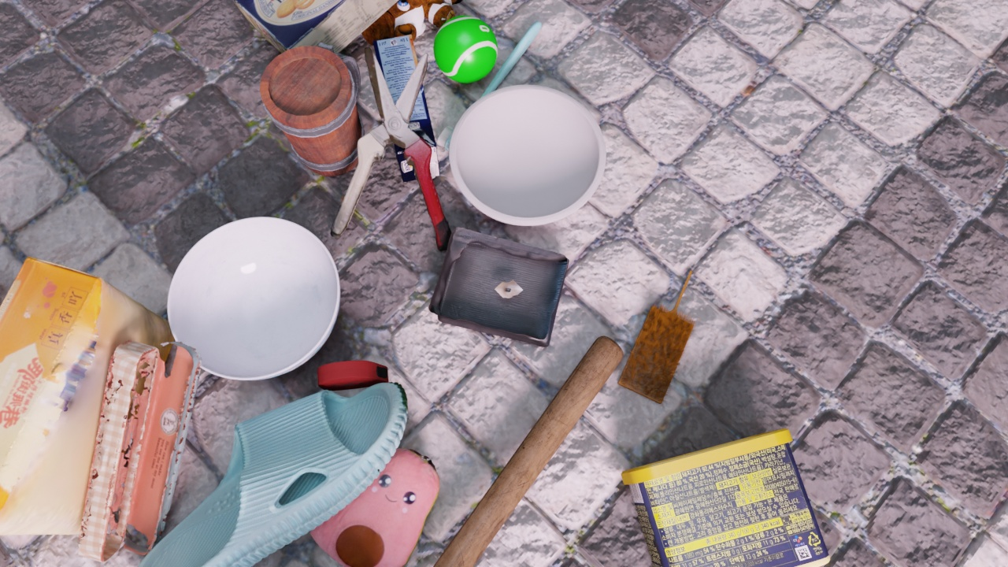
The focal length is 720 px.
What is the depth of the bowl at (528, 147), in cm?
70.5
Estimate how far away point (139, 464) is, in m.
0.549
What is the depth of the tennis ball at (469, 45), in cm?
73.3
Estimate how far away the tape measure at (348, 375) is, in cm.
63.4
